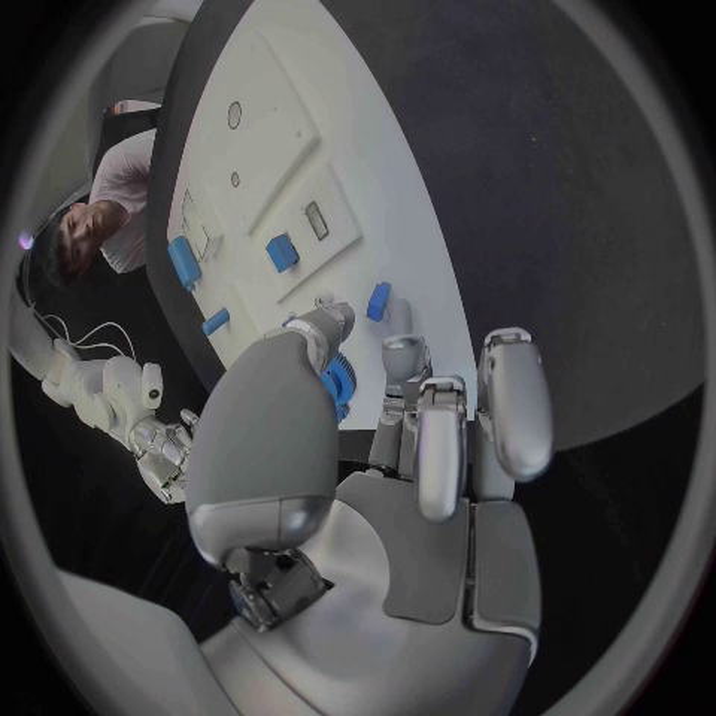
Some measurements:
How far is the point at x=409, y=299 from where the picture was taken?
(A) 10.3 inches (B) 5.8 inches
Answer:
B
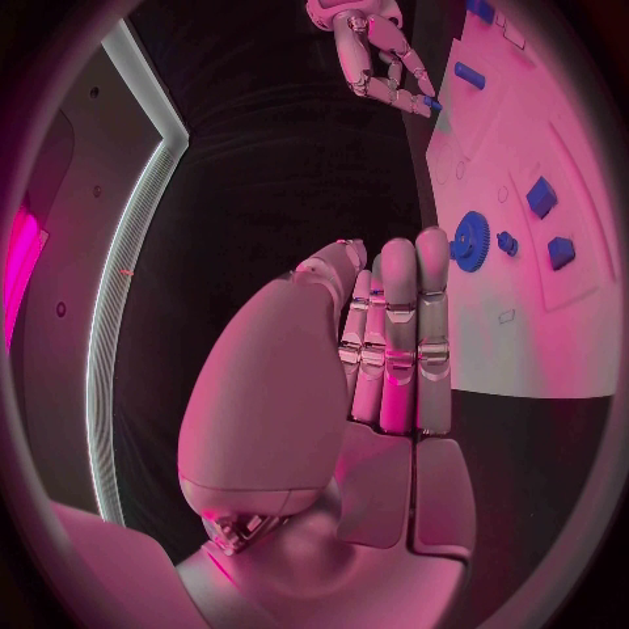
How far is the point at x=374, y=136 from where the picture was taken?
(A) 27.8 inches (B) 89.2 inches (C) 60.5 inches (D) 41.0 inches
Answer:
A
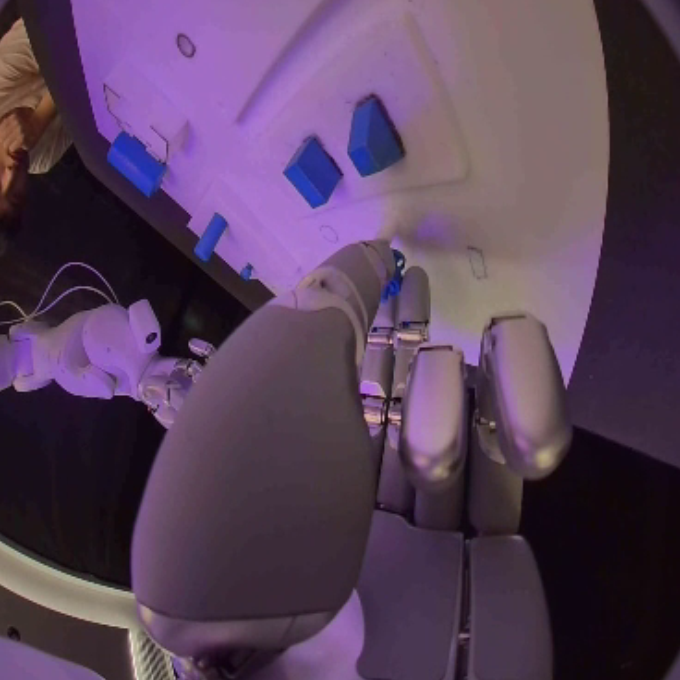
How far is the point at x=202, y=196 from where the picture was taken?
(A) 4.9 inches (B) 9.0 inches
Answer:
B
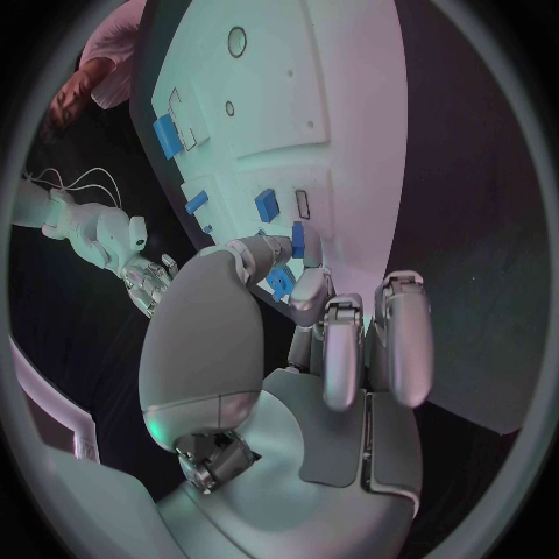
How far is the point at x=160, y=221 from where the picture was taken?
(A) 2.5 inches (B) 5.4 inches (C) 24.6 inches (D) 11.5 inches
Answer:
C
